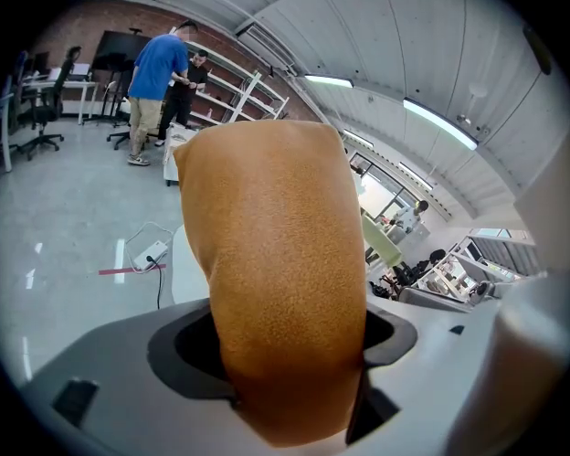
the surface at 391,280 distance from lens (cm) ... 245
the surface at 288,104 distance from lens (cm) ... 344
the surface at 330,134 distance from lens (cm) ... 11
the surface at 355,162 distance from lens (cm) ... 544
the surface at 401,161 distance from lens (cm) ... 339
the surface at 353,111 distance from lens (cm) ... 302
